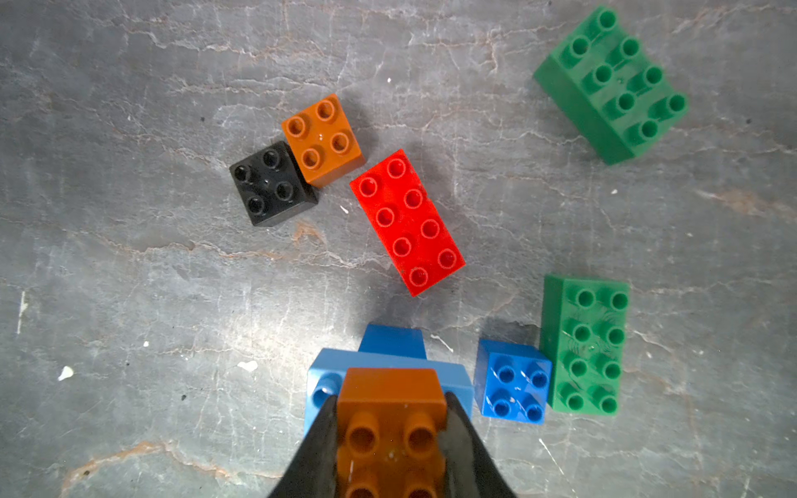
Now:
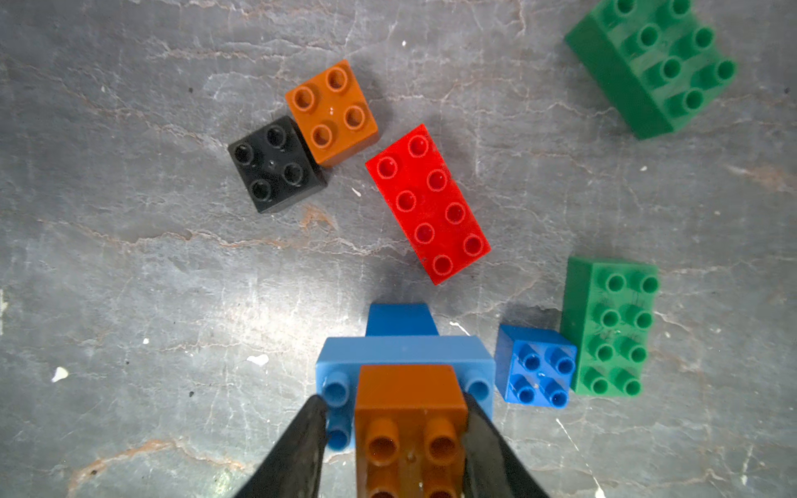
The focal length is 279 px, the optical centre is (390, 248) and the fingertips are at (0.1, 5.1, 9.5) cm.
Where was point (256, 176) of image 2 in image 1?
[252, 193]
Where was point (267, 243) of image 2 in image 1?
[262, 255]
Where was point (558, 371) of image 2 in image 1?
[533, 385]
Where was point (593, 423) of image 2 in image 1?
[577, 444]
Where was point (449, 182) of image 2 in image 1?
[424, 201]
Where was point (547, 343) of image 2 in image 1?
[522, 357]
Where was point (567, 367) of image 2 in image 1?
[541, 381]
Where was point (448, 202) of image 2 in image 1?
[423, 218]
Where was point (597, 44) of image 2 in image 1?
[560, 81]
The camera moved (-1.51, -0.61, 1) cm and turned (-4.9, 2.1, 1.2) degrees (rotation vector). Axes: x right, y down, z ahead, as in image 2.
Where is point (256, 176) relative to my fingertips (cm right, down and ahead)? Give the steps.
Same point in image 1: (252, 193)
Lens distortion: small
Corrected for the turn = (252, 193) rotated by (4.9, -2.1, -1.2) degrees = (235, 170)
Parallax in x = 235 - 256 = -21 px
Pixels from centre = 235 - 390 = -155 px
Depth = (focal length * move right - pixels from centre * move ahead) / parallax = (279 * (-1.51) - (-155) * 1) / (-21) = (-421.29 - (-155)) / (-21) = -266.29 / (-21) = 12.7 cm
Right of the camera ≈ -6.1 cm
Down from the camera ≈ -3.0 cm
Offset = (right, down, depth) - fingertips = (-6.1, -3.0, 12.7) - (0.1, 5.1, 9.5) = (-6.2, -8.1, 3.2) cm
Between the fingers? no
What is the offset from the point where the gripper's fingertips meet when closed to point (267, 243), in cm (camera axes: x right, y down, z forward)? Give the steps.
Same point in image 1: (262, 255)
Lens distortion: small
Corrected for the turn = (262, 255) rotated by (4.9, -2.1, -1.2) degrees = (249, 234)
Parallax in x = 249 - 267 = -18 px
Pixels from centre = 249 - 390 = -141 px
Depth = (focal length * move right - pixels from centre * move ahead) / parallax = (279 * (-1.51) - (-141) * 1) / (-18) = (-421.29 - (-141)) / (-18) = -280.29 / (-18) = 15.6 cm
Right of the camera = (x - centre x) * depth / focal length = (267 - 390) * 15.6 / 279 = -6.9 cm
Down from the camera = (y - centre y) * depth / focal length = (243 - 248) * 15.6 / 279 = -0.3 cm
Offset = (right, down, depth) - fingertips = (-6.9, -0.3, 15.6) - (0.1, 5.1, 9.5) = (-7.0, -5.4, 6.1) cm
Between the fingers? no
